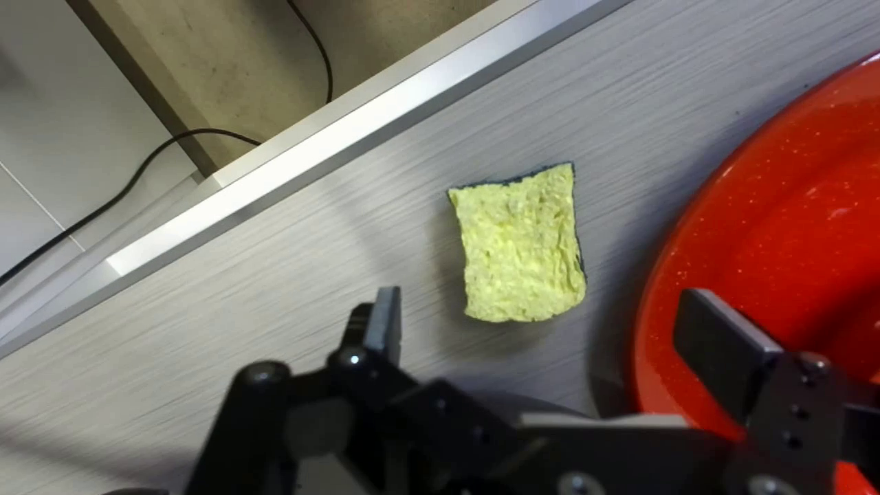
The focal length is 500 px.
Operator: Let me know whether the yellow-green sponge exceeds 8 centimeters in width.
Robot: no
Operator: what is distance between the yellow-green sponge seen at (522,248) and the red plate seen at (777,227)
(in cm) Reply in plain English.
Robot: approx 10.9 centimeters
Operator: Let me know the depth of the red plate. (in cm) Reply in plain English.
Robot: That's 21.5 centimeters.
